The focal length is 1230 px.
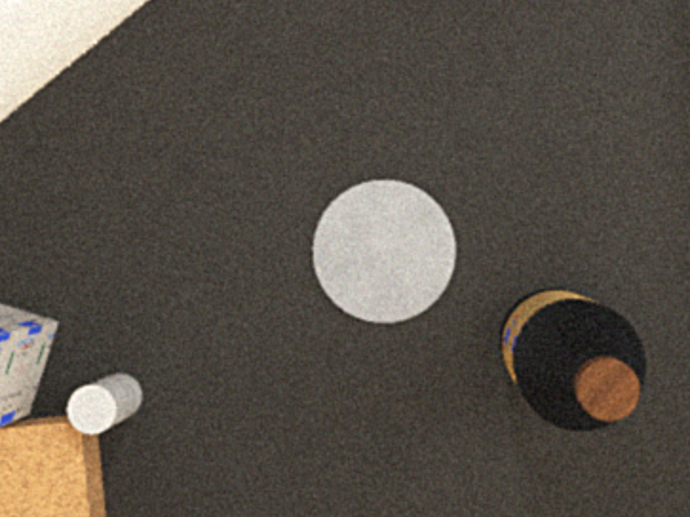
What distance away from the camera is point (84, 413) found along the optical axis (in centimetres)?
85.1

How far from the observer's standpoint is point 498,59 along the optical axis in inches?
35.44

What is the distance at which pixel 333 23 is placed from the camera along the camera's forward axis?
2.981 ft

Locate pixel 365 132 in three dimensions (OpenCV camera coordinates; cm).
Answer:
(1.5, -9.4, 90.8)

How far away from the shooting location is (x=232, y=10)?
91.4cm

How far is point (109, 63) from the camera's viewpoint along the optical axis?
92.1 centimetres

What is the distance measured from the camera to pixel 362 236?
2.970ft

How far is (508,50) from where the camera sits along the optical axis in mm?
899

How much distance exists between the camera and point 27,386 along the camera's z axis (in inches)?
35.51
